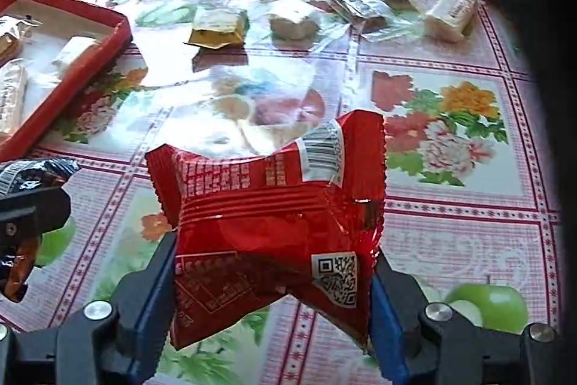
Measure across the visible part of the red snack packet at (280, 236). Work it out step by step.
Physical size ≈ 5.8 cm
Edge pixels: (176, 251), (382, 223)
Apparent size = sqrt((382 - 176)^2 + (251 - 223)^2) = 208 px
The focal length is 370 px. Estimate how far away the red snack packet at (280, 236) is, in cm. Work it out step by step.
Depth = focal length * physical size / apparent size = 370 * 5.8 / 208 = 10.3 cm
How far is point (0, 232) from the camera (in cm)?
10.3
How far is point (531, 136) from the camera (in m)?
0.185
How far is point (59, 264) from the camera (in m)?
0.174
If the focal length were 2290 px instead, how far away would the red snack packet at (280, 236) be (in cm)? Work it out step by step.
Depth = focal length * physical size / apparent size = 2290 * 5.8 / 208 = 63.9 cm
